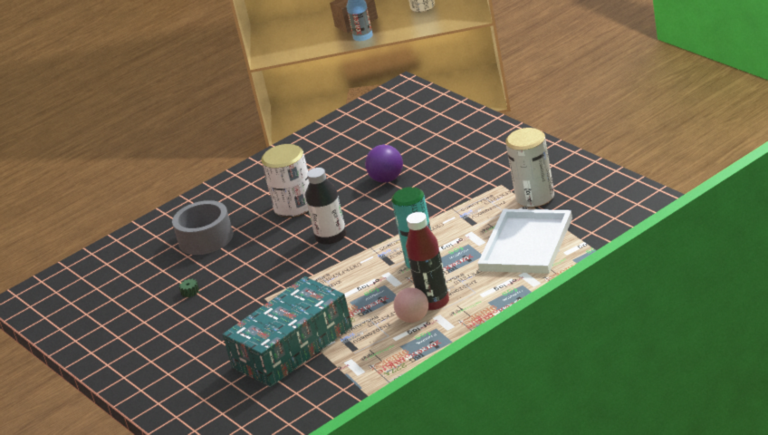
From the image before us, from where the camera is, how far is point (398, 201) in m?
3.109

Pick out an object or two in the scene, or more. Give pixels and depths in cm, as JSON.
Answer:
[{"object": "can", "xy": [286, 179], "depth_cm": 334.0}]

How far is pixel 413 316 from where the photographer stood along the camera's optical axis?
302.7cm

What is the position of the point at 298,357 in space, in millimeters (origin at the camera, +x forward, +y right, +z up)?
(3006, -132, -217)

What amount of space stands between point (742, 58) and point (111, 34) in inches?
76.94

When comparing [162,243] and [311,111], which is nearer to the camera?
[162,243]

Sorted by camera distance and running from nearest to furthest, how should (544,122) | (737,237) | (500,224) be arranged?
(737,237), (500,224), (544,122)

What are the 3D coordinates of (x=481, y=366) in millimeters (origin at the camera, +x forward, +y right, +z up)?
(2688, 135, -206)

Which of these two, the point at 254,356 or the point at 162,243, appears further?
the point at 162,243

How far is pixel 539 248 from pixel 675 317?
319 millimetres

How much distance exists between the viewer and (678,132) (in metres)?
4.767

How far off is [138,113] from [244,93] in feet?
0.985

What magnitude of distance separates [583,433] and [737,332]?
12.94 inches

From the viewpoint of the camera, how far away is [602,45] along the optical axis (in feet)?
17.095

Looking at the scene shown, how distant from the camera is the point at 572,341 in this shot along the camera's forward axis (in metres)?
2.790

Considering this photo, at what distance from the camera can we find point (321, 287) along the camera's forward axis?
10.053 feet

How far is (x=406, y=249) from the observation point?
3.155 meters

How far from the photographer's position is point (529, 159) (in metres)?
3.213
